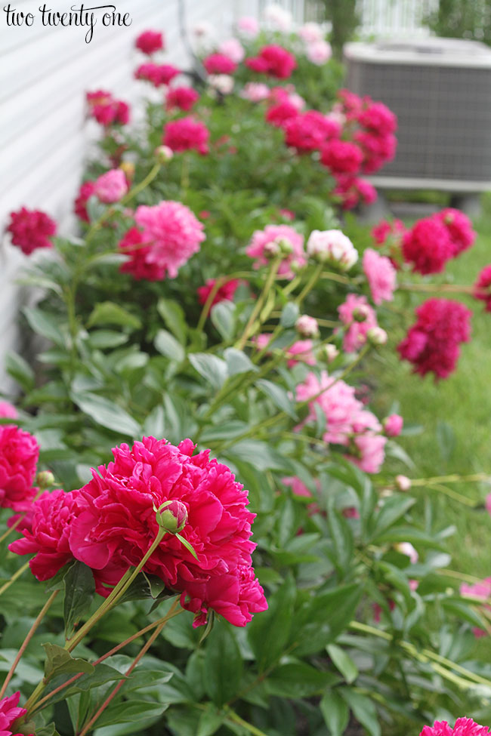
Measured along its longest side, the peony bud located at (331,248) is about 0.2 feet.
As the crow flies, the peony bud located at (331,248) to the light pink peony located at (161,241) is 1.2 feet.
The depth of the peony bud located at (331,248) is 5.4 feet.
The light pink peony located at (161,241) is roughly 0.3 feet across.
